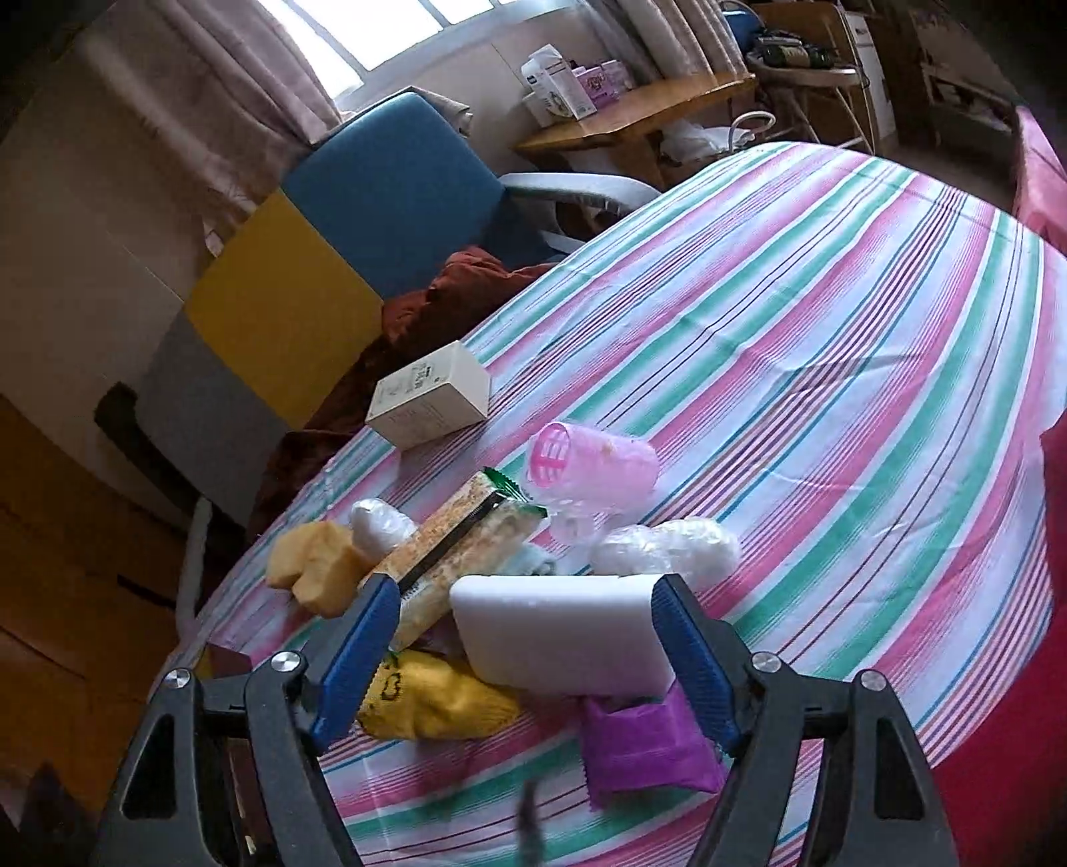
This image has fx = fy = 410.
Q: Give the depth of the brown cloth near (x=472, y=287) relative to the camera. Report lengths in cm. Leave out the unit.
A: 43.7
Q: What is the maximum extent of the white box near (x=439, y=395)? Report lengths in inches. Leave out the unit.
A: 4.5
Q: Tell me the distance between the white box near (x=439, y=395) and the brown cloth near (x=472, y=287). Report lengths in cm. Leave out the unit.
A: 19.1
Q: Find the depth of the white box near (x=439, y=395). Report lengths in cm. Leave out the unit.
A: 31.7
